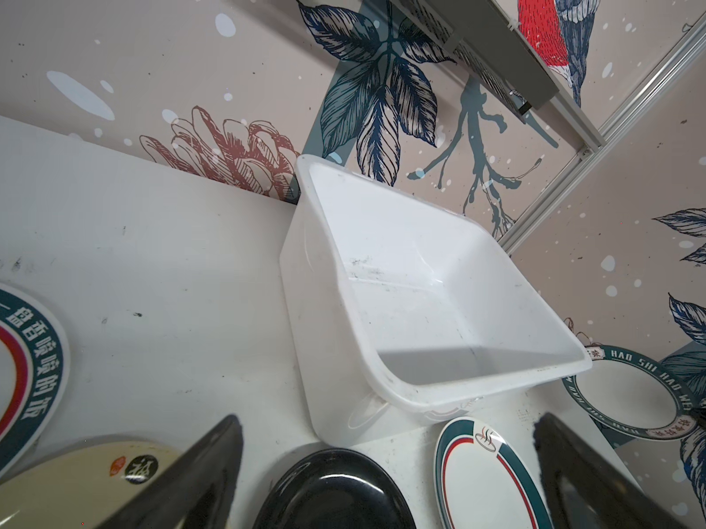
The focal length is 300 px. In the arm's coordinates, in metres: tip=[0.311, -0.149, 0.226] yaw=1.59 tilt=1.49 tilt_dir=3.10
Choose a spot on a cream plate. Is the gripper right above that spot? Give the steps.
Cream plate: at (487, 494)
Spot straight below the gripper: below the image
Gap right in the image ≈ 0.274 m
Gap up in the image ≈ 0.104 m
Image right, in the arm's axes = (cos(yaw), sin(yaw)) = (cos(1.59), sin(1.59)) = (-0.019, 1.000)
Image up, in the arm's axes = (-sin(yaw), cos(yaw)) = (-1.000, -0.019)
Move = gap right × image right + gap up × image up = 0.274 × (-0.019, 1.000) + 0.104 × (-1.000, -0.019) = (-0.109, 0.272) m
Target = tip + move = (0.311, -0.149) + (-0.109, 0.272) = (0.202, 0.123) m
Distance to move = √((-0.109)² + 0.272²) = 0.293 m
Lined up (within 0.02 m)? 0.293 ≥ 0.02, so no
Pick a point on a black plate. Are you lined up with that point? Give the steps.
Black plate: at (337, 491)
Spot straight below the gripper: below the image
Gap right in the image ≈ 0.076 m
Gap up in the image ≈ 0.068 m
Image right, in the arm's axes = (cos(yaw), sin(yaw)) = (cos(1.59), sin(1.59)) = (-0.019, 1.000)
Image up, in the arm's axes = (-sin(yaw), cos(yaw)) = (-1.000, -0.019)
Move = gap right × image right + gap up × image up = 0.076 × (-0.019, 1.000) + 0.068 × (-1.000, -0.019) = (-0.069, 0.075) m
Target = tip + move = (0.311, -0.149) + (-0.069, 0.075) = (0.242, -0.074) m
Distance to move = √((-0.069)² + 0.075²) = 0.102 m
Lined up (within 0.02 m)? 0.102 ≥ 0.02, so no
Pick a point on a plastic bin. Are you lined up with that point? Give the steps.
Plastic bin: at (426, 329)
Spot straight below the gripper: below the image
Gap right in the image ≈ 0.211 m
Gap up in the image ≈ 0.322 m
Image right, in the arm's axes = (cos(yaw), sin(yaw)) = (cos(1.59), sin(1.59)) = (-0.019, 1.000)
Image up, in the arm's axes = (-sin(yaw), cos(yaw)) = (-1.000, -0.019)
Move = gap right × image right + gap up × image up = 0.211 × (-0.019, 1.000) + 0.322 × (-1.000, -0.019) = (-0.326, 0.205) m
Target = tip + move = (0.311, -0.149) + (-0.326, 0.205) = (-0.015, 0.056) m
Distance to move = √((-0.326)² + 0.205²) = 0.385 m
Lined up (within 0.02 m)? 0.385 ≥ 0.02, so no
